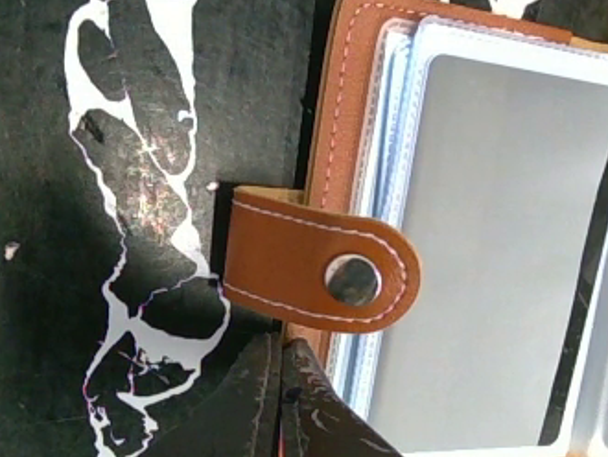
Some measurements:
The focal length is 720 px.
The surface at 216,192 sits 142 mm from the camera.
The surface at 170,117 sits 136 mm from the camera.
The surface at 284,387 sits 111 mm from the camera.
